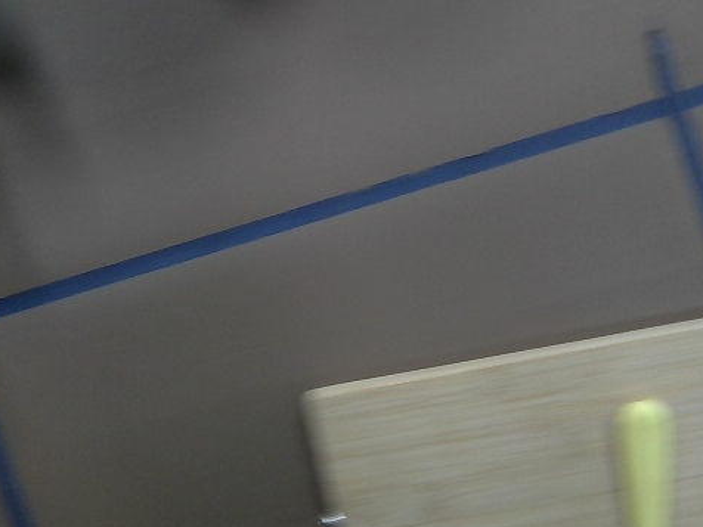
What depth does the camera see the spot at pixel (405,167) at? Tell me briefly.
About 35.4 cm.
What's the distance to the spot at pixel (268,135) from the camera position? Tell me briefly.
Estimated at 35.4 cm.
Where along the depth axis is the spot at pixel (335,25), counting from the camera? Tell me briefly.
35.3 cm or so.
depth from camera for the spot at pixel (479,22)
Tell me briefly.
Close to 35.2 cm.
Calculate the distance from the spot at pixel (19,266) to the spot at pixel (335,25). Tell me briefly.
20.9 cm
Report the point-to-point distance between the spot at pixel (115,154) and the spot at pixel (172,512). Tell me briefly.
Somewhere around 19.0 cm.
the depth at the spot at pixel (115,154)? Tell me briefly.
It's roughly 35.5 cm from the lens.
